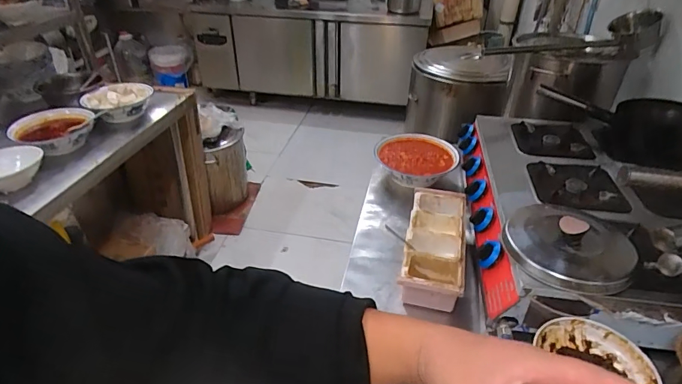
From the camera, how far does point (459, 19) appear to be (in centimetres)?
260.4

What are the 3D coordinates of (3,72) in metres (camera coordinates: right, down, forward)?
(-1.128, -0.398, 1.399)

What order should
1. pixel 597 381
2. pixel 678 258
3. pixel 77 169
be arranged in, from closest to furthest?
pixel 597 381, pixel 678 258, pixel 77 169

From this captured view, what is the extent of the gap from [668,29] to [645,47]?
2.56 inches

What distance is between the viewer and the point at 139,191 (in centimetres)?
170.0

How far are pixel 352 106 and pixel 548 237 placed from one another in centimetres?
221.5

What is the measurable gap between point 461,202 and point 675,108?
1.862 ft

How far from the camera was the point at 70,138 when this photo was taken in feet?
3.829

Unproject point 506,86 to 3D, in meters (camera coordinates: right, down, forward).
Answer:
(0.610, -0.387, 1.540)

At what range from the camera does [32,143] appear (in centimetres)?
111.2

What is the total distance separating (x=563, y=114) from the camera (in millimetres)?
1253

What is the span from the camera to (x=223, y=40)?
2671 millimetres

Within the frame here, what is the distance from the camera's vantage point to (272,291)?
373 millimetres

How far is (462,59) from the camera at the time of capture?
1763 mm

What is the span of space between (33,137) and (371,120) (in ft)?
6.725

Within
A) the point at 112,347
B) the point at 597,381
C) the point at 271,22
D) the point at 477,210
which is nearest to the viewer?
the point at 597,381

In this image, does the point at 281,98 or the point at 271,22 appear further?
the point at 281,98

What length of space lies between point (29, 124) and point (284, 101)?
1.783 meters

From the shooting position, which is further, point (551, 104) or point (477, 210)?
point (551, 104)

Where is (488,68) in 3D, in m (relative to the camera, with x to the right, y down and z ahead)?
(0.605, -0.507, 1.712)

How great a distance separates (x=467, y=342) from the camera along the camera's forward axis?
0.309 m

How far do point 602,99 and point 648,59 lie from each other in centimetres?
15.7

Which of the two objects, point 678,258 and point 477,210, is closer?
point 678,258
